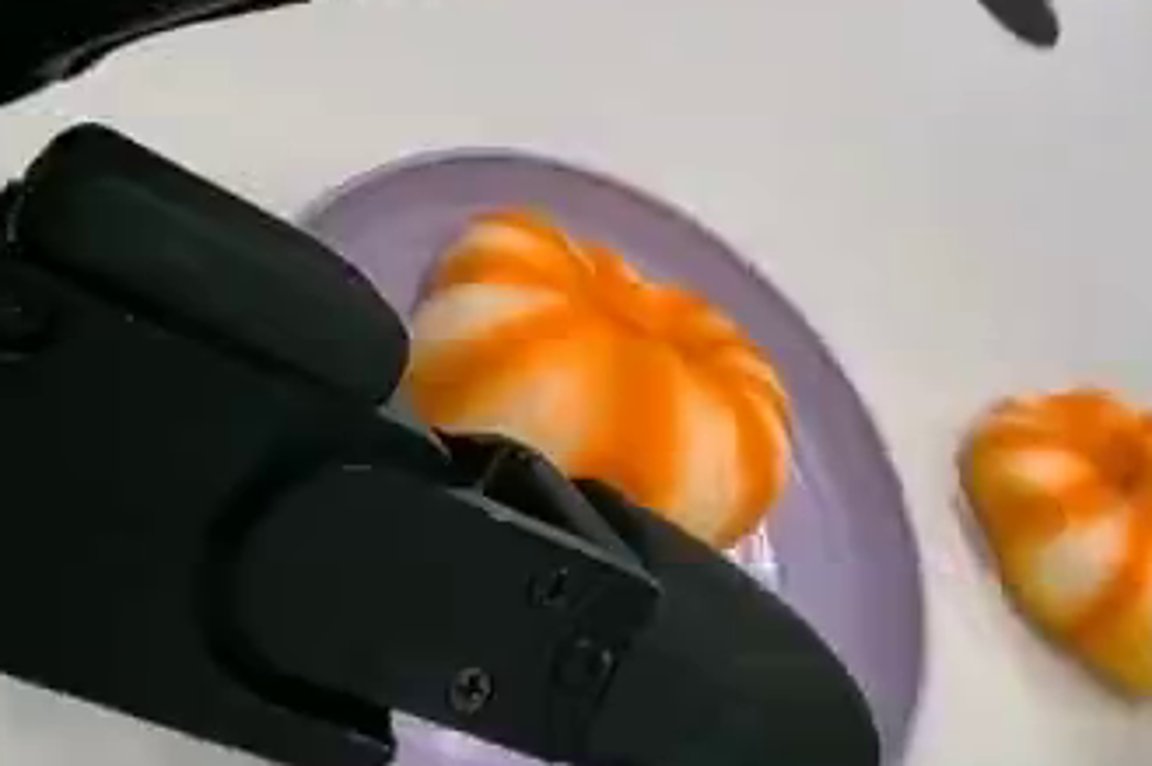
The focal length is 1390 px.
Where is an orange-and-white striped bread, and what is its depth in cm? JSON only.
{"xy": [597, 379], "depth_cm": 30.3}
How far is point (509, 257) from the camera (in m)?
0.329
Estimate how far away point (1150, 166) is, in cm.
61.0
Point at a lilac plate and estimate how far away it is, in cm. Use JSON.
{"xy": [852, 596], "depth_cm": 37.9}
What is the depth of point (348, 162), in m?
0.381
